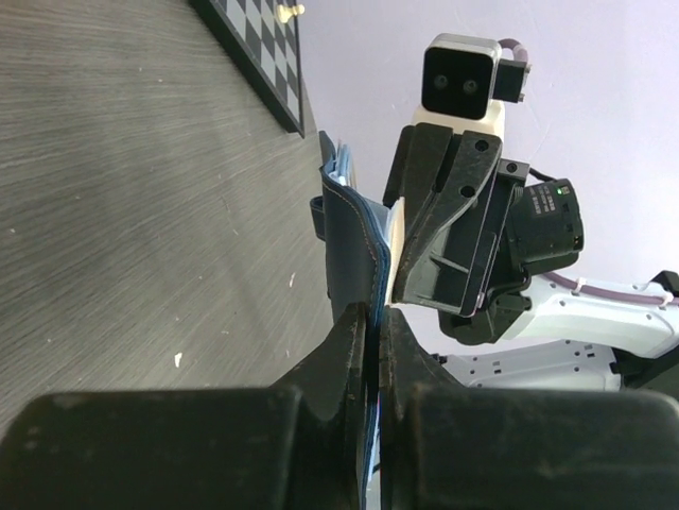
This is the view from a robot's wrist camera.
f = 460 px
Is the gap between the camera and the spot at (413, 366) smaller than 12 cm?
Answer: yes
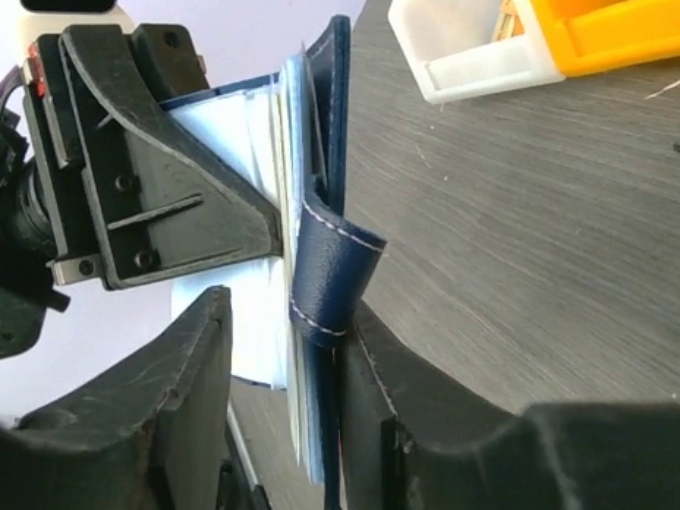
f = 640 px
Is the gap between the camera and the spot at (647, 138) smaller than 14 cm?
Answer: no
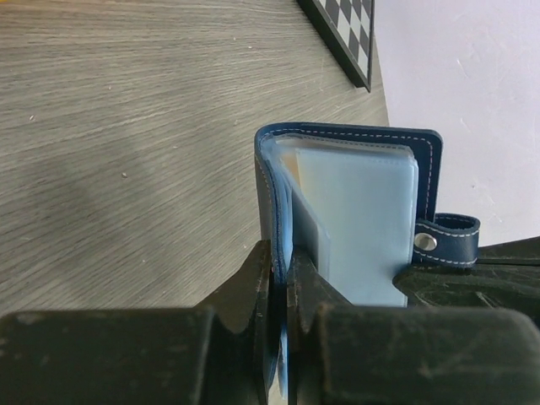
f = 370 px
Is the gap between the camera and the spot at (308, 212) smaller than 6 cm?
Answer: no
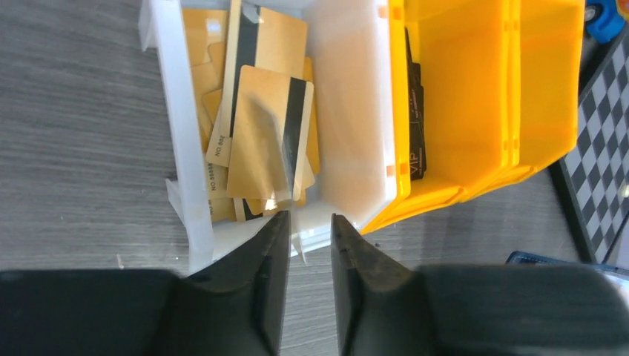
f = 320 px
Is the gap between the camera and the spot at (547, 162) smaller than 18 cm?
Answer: no
